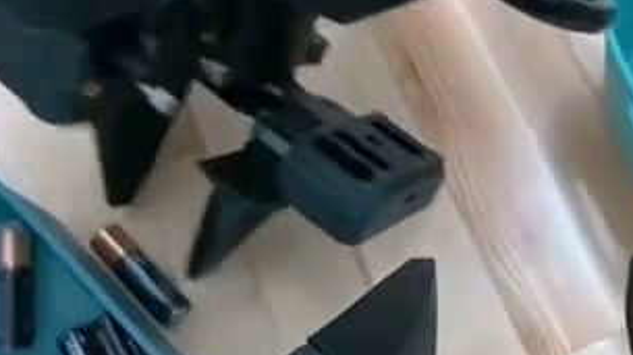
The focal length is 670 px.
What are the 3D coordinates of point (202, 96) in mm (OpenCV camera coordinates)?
(-49, -36, 319)

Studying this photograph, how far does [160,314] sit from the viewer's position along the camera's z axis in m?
0.290

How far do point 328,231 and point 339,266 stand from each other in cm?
8.0

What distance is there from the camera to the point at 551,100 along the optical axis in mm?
277

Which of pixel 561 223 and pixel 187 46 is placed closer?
pixel 187 46

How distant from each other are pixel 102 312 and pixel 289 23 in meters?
0.153

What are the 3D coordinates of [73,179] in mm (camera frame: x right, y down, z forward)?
(-104, 1, 324)

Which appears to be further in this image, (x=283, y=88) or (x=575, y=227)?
(x=575, y=227)

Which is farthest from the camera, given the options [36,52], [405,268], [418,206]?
[418,206]

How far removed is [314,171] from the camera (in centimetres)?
20.5

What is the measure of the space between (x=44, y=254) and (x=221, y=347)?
0.296ft

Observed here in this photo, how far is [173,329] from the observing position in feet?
0.964

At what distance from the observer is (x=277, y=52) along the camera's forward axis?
231mm

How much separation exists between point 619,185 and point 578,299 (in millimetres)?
51

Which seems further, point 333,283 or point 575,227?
point 333,283

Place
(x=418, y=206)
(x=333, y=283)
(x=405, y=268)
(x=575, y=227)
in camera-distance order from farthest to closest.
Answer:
(x=333, y=283)
(x=575, y=227)
(x=418, y=206)
(x=405, y=268)

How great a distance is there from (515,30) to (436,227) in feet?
0.315

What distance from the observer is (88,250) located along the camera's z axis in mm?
313

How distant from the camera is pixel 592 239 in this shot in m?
0.258

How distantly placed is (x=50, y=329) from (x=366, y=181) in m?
0.172

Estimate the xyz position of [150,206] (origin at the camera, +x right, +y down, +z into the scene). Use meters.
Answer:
(-0.069, 0.013, 0.312)

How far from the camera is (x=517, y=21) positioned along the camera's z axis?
0.290m

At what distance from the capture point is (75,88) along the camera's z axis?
189 mm
